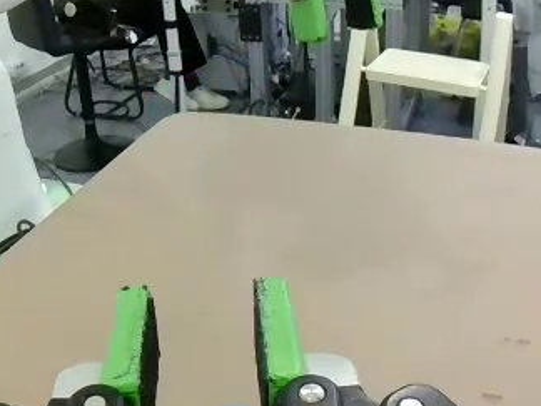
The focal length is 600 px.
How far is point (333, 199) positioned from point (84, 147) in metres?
2.176

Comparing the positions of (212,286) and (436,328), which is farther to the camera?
(212,286)

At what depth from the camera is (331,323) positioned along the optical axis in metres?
0.416

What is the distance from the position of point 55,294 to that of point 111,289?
44mm

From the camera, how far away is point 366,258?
1.575 ft

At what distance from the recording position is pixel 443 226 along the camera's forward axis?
51.4cm

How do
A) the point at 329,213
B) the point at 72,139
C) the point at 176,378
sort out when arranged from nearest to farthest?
the point at 176,378 < the point at 329,213 < the point at 72,139

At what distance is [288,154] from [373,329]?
0.910 feet

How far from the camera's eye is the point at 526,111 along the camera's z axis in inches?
103.20

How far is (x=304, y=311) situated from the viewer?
428 millimetres

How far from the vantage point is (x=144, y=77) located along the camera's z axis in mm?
3108

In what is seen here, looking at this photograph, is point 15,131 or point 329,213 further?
point 15,131

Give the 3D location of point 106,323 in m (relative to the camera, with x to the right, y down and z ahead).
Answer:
(-0.116, 0.087, 0.418)

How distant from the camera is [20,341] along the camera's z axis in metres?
0.399

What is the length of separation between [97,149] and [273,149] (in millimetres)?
1993

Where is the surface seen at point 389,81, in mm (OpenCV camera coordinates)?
(295, -294, 1450)

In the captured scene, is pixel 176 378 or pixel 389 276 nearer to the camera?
pixel 176 378

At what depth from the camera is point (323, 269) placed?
1.532ft

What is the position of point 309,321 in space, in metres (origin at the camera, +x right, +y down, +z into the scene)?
(0.028, 0.082, 0.416)

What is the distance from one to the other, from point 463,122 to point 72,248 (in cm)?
239.1

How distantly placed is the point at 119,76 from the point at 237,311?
298.5cm

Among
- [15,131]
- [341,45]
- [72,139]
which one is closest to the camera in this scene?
[15,131]

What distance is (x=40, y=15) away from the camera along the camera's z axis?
2.199m
